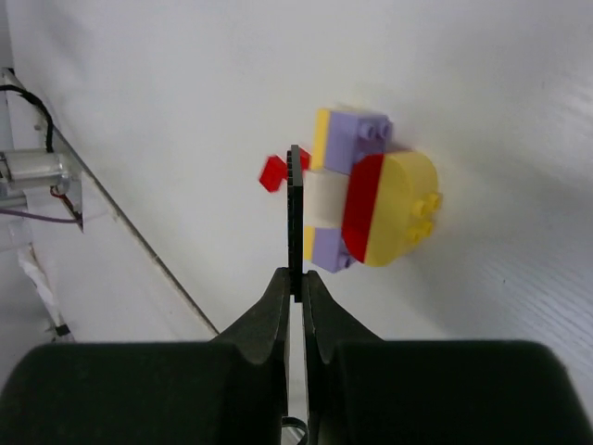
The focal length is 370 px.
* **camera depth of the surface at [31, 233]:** 94.2 centimetres
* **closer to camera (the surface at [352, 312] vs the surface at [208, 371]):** the surface at [208, 371]
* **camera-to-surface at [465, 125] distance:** 18.3 centimetres
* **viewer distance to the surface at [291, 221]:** 12.3 centimetres
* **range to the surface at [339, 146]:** 20.0 centimetres
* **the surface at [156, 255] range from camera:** 46.7 centimetres
